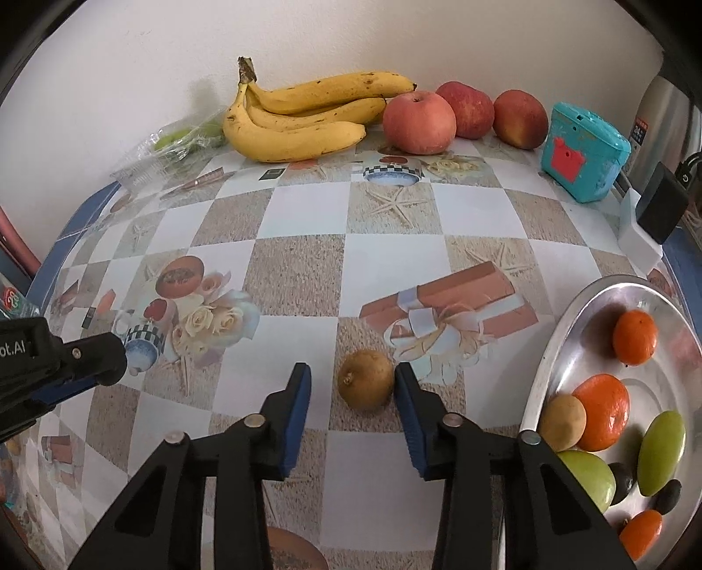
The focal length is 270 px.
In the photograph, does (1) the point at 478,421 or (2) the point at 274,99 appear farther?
(2) the point at 274,99

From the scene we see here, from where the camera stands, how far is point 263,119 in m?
0.244

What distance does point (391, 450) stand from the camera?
4.27 inches

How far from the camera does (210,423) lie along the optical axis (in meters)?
0.121

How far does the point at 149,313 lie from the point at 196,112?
0.350 m

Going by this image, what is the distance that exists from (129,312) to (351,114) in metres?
0.283

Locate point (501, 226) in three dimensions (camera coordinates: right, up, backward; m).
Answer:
(0.110, 0.054, -0.168)

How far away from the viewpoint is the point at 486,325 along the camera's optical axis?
0.134m

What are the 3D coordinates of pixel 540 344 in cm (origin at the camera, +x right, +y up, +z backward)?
(10.7, -2.4, -12.3)

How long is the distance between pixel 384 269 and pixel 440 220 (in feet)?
0.196

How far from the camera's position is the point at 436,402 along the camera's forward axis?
82 mm

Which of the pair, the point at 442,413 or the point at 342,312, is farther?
the point at 342,312

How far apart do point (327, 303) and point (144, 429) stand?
0.480 feet

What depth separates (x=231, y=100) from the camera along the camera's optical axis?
0.946 feet

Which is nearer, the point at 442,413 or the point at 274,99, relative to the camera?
the point at 442,413

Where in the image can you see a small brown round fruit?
[367,380]

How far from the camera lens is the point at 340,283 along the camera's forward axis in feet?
0.519

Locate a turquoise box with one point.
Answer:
(584, 151)

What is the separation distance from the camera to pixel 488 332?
131 mm

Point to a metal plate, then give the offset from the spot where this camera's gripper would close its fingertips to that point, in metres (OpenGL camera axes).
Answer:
[553,346], offset (0.087, 0.017, 0.038)
